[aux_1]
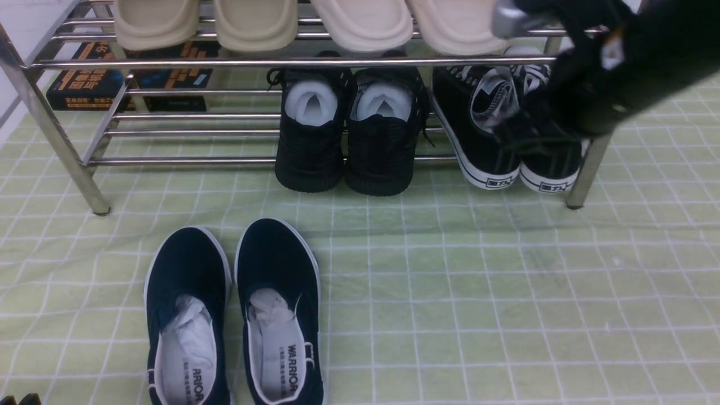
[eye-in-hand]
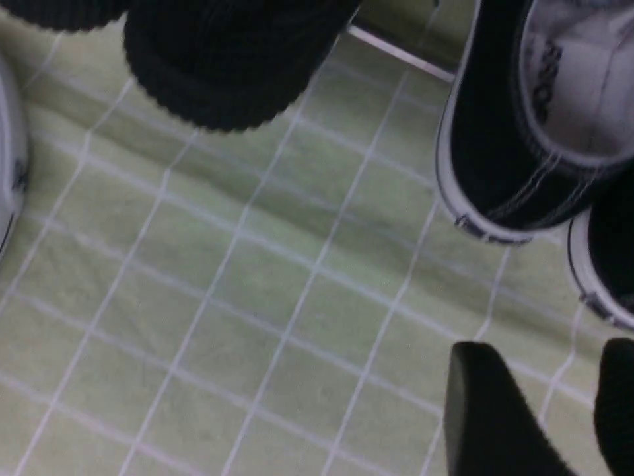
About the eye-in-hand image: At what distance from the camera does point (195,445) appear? around 12.4 inches
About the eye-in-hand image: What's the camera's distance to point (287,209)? around 13.5 inches
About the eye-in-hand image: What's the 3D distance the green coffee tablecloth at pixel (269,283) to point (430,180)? around 4.4 inches
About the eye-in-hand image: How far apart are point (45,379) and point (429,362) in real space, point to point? around 8.2 inches
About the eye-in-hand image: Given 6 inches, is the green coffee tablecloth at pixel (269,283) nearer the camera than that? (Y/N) N
